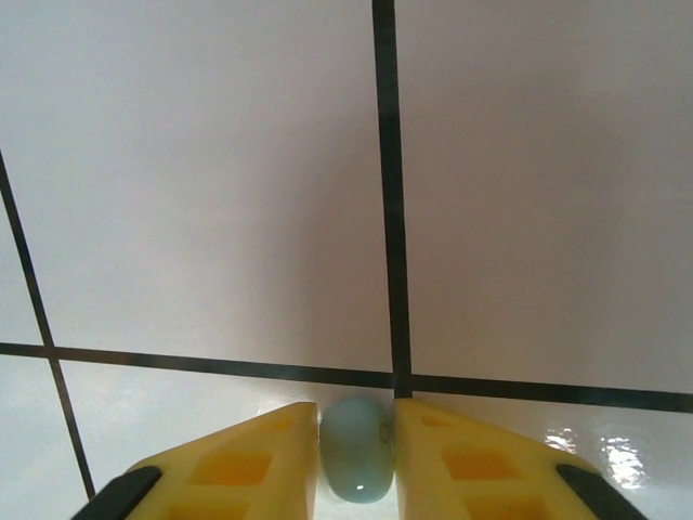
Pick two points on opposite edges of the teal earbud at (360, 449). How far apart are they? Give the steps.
Actual size ≈ 1.5 cm
Edges: (321, 451), (392, 449)
Size in the image = √((392 − 321)² + (451 − 449)²) = 71 px
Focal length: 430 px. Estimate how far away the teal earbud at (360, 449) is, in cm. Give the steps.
Distance from the camera = focal length × actual size / size in the image = 430 × 1.5 / 71 = 9.1 cm
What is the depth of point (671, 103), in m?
0.065
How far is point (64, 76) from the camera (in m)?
0.094
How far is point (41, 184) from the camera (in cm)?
10.5
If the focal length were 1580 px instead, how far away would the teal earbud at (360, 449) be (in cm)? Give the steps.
Distance from the camera = focal length × actual size / size in the image = 1580 × 1.5 / 71 = 33.4 cm
